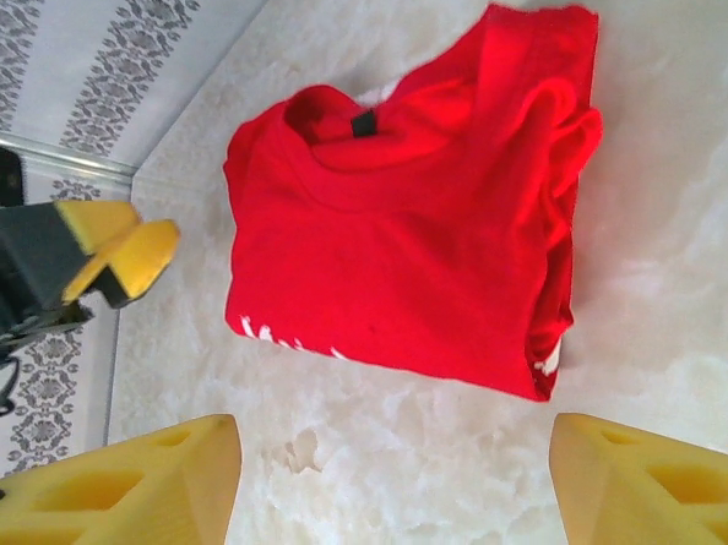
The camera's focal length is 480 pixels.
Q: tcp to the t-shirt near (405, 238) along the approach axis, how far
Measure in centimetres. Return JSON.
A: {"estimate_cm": 12.0}
